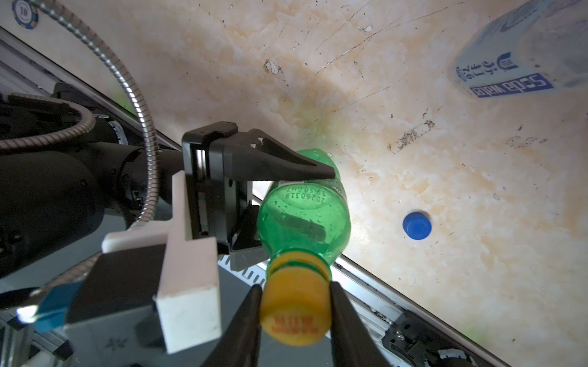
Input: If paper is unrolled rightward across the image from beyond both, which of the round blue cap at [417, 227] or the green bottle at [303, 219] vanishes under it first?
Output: the green bottle
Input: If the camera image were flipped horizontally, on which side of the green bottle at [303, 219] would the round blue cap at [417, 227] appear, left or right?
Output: left
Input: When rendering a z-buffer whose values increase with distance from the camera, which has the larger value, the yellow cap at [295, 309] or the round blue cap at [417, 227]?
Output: the round blue cap
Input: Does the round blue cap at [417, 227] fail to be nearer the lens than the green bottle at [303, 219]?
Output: yes
